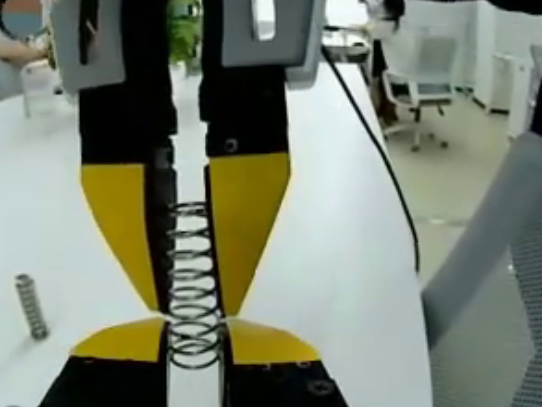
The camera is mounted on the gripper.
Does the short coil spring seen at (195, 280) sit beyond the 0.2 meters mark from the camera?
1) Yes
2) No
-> 2
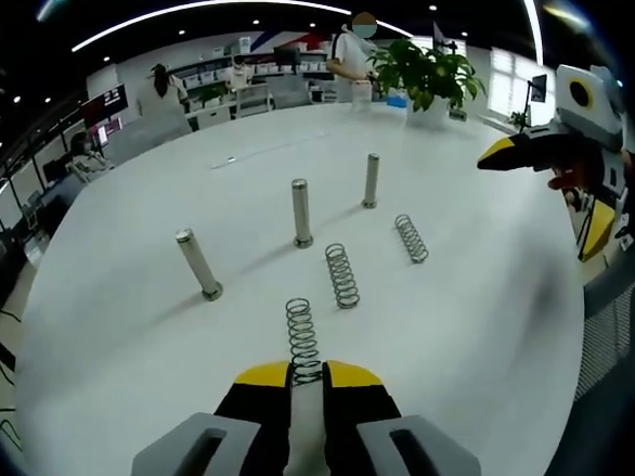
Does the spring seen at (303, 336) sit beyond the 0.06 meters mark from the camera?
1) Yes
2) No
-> 1
